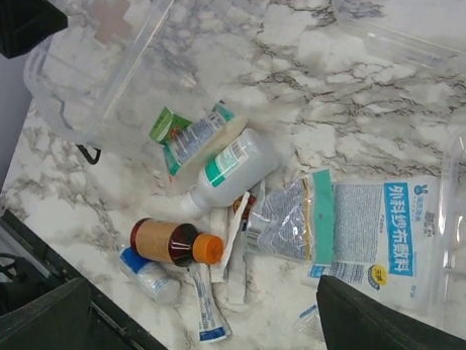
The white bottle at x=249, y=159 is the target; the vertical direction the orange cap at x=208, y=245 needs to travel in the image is up.
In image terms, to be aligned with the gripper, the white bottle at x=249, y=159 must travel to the left.
